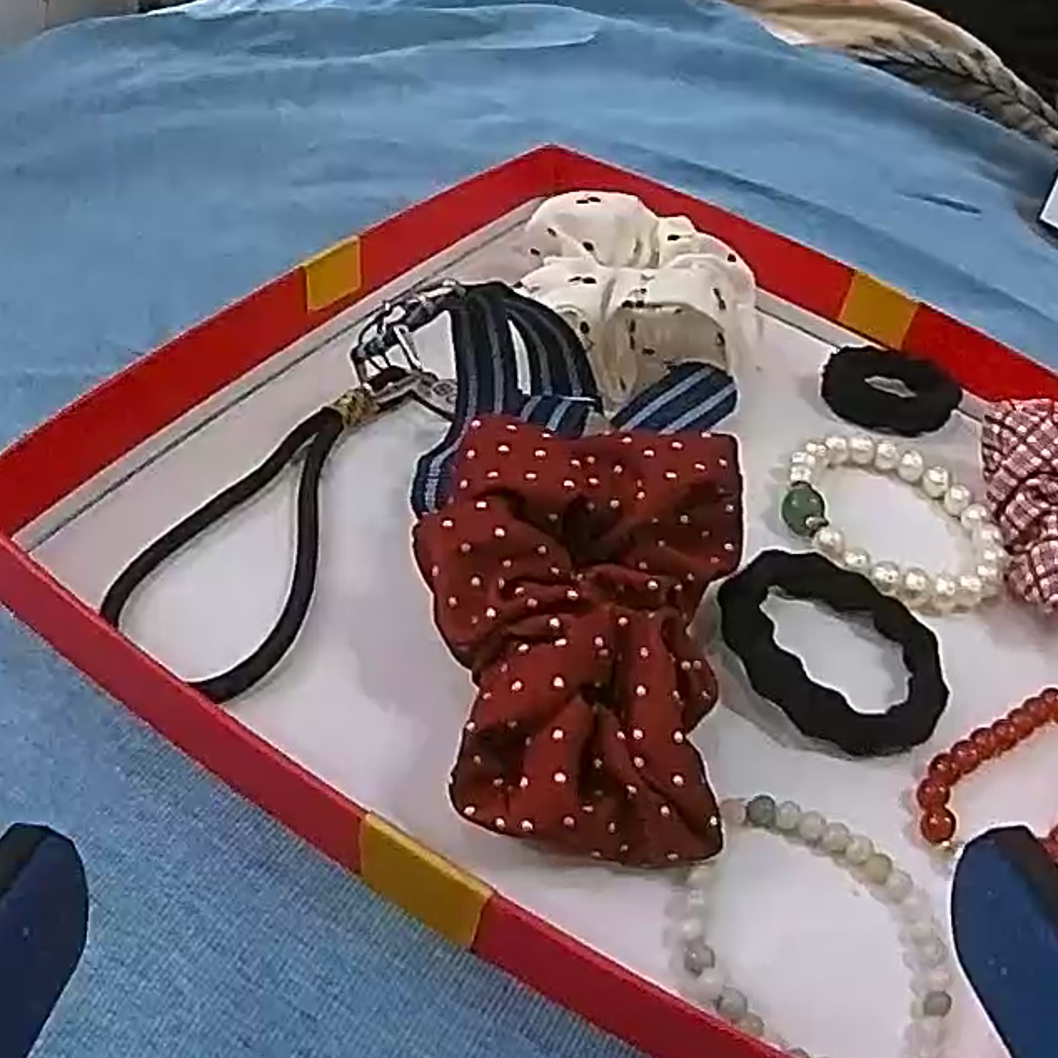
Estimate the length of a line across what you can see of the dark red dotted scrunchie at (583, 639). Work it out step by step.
Actual size ≈ 5.2 cm
Opposite edges: (437, 630), (704, 649)
Size in the image = √((704 − 437)² + (649 − 630)²) = 268 px
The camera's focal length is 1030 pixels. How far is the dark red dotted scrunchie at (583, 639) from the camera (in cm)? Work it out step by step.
Distance = focal length × actual size / size in the image = 1030 × 5.2 / 268 = 20.0 cm
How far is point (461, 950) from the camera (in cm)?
17.4
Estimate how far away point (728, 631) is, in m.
0.224
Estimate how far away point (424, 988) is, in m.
0.168
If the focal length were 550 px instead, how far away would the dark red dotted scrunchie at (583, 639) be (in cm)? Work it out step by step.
Distance = focal length × actual size / size in the image = 550 × 5.2 / 268 = 10.7 cm
